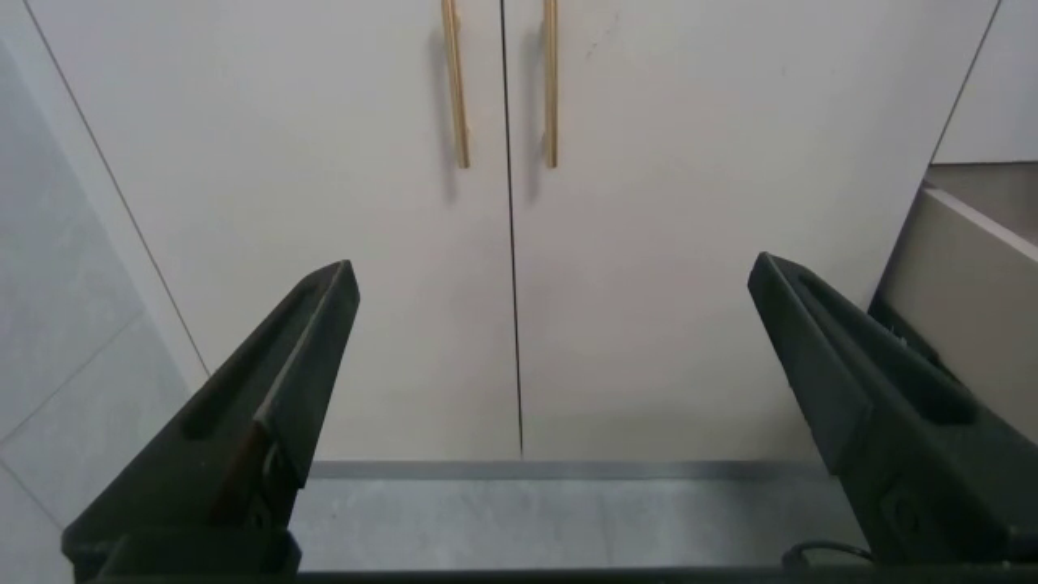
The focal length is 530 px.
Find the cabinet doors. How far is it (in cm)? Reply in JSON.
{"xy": [519, 211], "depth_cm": 51.8}
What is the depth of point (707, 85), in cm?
44.7
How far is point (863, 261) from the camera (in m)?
0.554
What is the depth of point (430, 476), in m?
0.846
